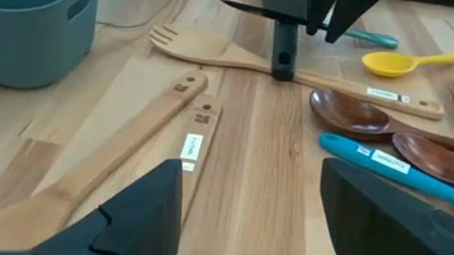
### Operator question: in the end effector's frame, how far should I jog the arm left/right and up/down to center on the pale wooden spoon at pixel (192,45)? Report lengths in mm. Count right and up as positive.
[-40, -37]

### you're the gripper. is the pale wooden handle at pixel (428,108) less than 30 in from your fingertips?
Yes

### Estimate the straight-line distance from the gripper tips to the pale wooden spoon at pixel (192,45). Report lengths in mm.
361

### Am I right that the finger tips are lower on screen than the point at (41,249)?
No

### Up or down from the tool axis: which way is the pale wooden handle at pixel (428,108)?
down

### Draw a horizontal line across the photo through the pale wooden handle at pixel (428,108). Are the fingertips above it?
No

